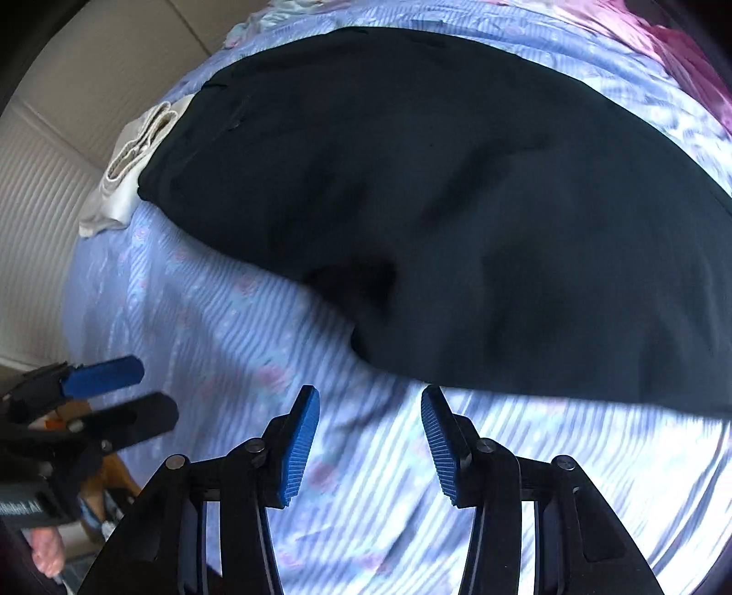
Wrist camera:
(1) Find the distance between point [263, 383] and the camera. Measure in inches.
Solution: 6.4 in or so.
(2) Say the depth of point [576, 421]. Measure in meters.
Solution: 0.116 m, roughly.
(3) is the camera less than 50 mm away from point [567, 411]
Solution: nope
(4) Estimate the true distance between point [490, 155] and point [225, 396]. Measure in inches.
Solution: Somewhere around 9.1 in.
